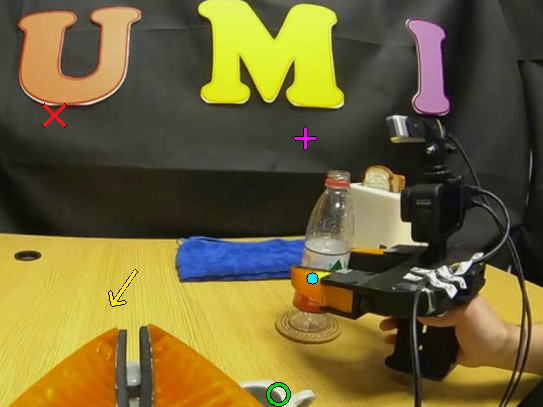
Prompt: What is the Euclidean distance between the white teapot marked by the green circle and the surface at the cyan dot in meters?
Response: 0.155 m.

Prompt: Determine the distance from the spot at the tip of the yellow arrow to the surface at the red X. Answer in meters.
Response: 0.514 m.

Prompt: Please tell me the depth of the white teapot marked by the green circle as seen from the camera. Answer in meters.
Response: 0.224 m.

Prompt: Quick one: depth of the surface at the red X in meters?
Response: 0.637 m.

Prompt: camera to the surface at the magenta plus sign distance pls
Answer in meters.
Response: 0.800 m.

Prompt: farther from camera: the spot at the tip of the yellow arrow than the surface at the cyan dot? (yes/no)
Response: Yes.

